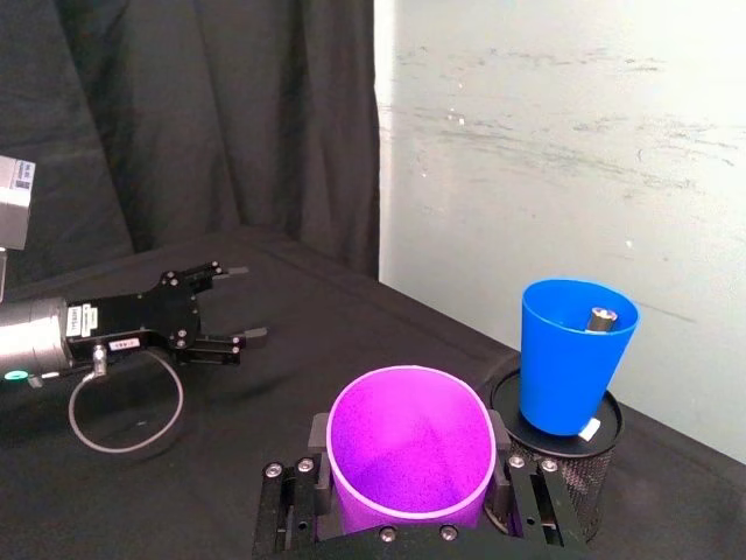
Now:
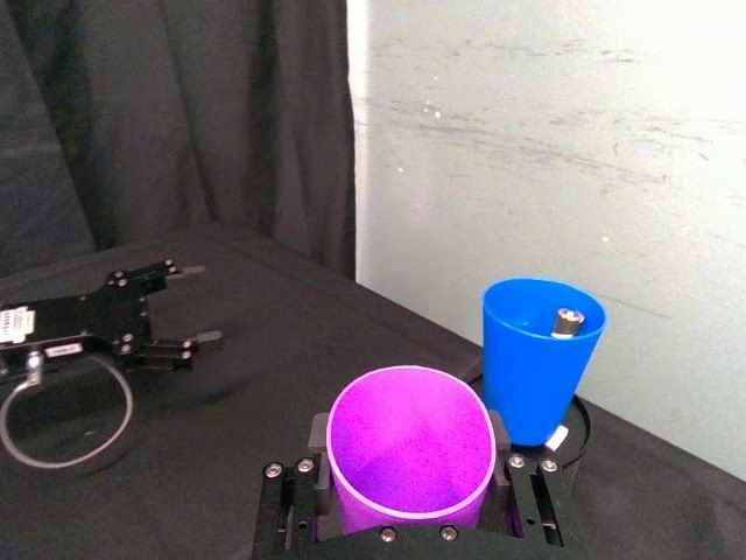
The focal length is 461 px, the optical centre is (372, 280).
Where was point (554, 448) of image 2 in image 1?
[587, 438]
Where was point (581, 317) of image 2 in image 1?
[614, 315]
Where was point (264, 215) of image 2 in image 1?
[291, 219]
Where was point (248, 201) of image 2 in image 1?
[277, 205]
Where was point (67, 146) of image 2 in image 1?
[109, 153]
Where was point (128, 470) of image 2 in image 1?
[180, 457]
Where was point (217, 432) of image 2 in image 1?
[260, 423]
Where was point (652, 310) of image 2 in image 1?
[675, 313]
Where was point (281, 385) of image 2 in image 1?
[318, 381]
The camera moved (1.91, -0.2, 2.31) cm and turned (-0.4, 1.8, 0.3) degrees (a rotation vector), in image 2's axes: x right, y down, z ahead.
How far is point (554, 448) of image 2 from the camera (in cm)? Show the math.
In image 1: (587, 438)
Lens distortion: small
Without the rotation = (587, 438) rotated by (0.4, -1.8, -0.3) degrees = (570, 431)
Parallax in y = 431 − 448 = -17 px
Pixels from centre = 431 − 280 = 151 px
Depth = (focal length × move down − pixels from centre × move ahead) ÷ parallax = (461 × (-0.2) − 151 × 2.31) ÷ (-17) = (-92.2 − 348.81) ÷ (-17) = -441.01 ÷ (-17) = 25.9 cm
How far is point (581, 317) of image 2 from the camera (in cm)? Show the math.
In image 1: (614, 315)
Lens distortion: small
Without the rotation = (614, 315) rotated by (0.4, -1.8, -0.3) degrees = (596, 310)
Parallax in x = 596 − 581 = 15 px
Pixels from centre = 596 − 372 = 224 px
Depth = (focal length × move right − pixels from centre × move ahead) ÷ parallax = (461 × 1.91 − 224 × 2.31) ÷ 15 = (880.51 − 517.44) ÷ 15 = 363.07 ÷ 15 = 24.2 cm
